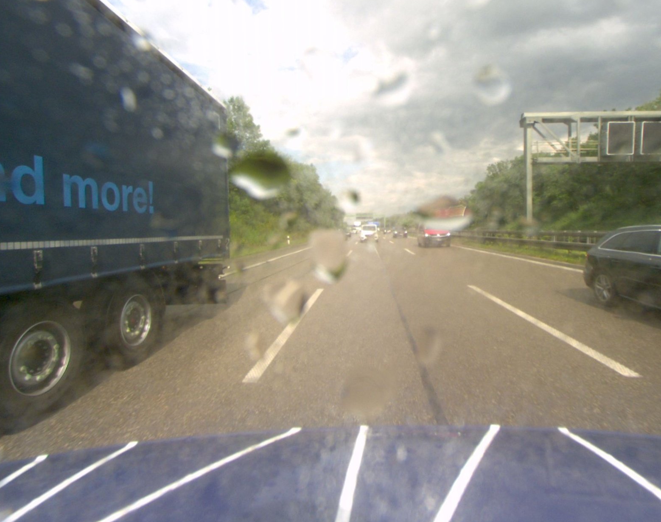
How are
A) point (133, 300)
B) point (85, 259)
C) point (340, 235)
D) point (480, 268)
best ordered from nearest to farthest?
point (85, 259)
point (133, 300)
point (480, 268)
point (340, 235)

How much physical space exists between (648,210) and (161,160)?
5801 centimetres

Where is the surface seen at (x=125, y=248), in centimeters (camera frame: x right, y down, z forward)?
(-224, -16, 449)

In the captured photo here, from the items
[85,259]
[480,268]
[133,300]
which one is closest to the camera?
[85,259]

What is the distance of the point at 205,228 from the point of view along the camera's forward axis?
6.47 meters

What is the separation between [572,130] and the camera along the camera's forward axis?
69.0 feet

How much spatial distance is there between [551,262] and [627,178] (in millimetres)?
45234

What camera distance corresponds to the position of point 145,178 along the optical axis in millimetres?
4827

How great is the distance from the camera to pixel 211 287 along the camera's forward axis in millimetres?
6839

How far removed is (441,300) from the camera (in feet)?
27.4

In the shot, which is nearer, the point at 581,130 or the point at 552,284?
the point at 552,284

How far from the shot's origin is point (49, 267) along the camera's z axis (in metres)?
3.47

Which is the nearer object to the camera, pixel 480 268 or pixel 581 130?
pixel 480 268

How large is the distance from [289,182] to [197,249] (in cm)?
6553

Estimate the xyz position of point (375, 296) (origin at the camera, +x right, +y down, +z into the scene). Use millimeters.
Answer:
(1095, 833, 9189)

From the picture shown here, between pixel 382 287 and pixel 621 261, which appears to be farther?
pixel 382 287

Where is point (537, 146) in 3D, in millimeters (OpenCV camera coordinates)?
(12202, -6721, 21261)

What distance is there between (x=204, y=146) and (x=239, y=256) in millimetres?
20081

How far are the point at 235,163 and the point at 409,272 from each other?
1495 inches

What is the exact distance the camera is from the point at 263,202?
65.3m

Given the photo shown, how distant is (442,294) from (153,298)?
6.23m

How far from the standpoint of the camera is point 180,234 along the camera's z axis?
557 centimetres

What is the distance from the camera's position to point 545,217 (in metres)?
71.9
